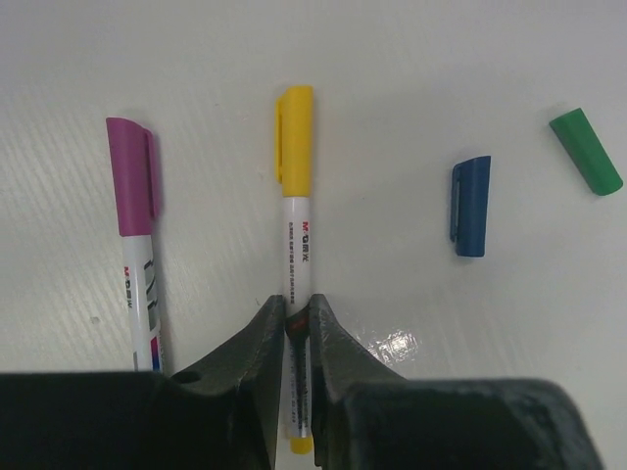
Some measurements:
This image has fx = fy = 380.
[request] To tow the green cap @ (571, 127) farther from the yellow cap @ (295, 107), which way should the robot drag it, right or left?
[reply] Right
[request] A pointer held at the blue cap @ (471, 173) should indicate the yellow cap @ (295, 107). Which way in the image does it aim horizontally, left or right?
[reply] Left
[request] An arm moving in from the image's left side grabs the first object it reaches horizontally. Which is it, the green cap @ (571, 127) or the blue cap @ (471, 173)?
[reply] The blue cap
